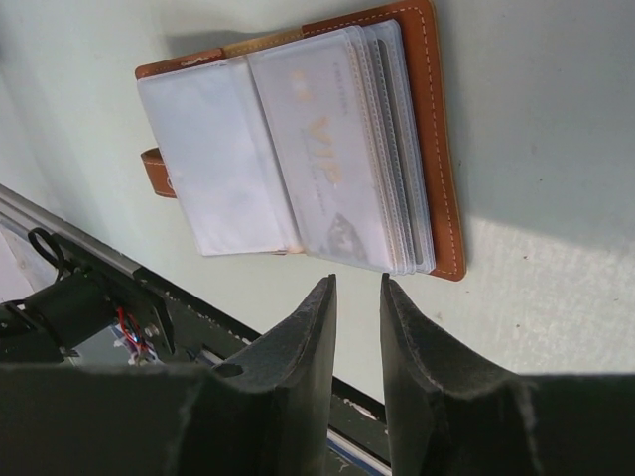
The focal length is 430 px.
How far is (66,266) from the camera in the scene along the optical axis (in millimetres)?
472

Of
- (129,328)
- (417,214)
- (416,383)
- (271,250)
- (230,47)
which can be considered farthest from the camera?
(129,328)

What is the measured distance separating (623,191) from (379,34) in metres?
0.091

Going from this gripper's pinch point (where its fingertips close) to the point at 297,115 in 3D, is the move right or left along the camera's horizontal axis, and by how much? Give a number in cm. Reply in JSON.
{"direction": "left", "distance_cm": 2.2}

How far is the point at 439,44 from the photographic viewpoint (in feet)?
0.433

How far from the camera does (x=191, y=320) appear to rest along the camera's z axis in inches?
14.66

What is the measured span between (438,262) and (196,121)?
0.129m

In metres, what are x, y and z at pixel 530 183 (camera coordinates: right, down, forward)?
(0.072, -0.018, 0.138)

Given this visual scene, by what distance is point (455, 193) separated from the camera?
15.7 cm

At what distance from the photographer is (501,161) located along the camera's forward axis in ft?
0.461

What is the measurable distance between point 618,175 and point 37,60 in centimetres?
37.4

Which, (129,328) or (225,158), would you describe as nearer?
(225,158)

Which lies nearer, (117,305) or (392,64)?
(392,64)

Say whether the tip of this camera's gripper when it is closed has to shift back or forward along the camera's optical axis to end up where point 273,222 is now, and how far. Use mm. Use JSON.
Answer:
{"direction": "forward", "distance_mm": 67}

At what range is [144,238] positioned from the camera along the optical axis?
14.15 inches

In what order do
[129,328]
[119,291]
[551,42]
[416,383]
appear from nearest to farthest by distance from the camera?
[416,383]
[551,42]
[119,291]
[129,328]

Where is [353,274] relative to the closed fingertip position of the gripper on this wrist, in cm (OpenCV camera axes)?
(0.5, 0.1, 6.9)

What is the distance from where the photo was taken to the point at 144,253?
0.373 meters

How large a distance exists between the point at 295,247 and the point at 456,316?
0.086 m

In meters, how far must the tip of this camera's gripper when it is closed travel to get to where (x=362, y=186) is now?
0.041

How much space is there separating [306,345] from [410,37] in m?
0.103

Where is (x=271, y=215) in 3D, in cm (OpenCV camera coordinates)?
(-2.2, -1.1, 21.4)

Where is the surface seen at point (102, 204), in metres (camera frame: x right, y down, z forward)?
(-0.180, -0.028, 0.380)

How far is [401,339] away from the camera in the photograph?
8.9 centimetres

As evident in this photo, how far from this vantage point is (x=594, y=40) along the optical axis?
108mm

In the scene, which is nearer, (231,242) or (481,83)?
(481,83)

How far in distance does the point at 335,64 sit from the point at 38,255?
22.57 inches
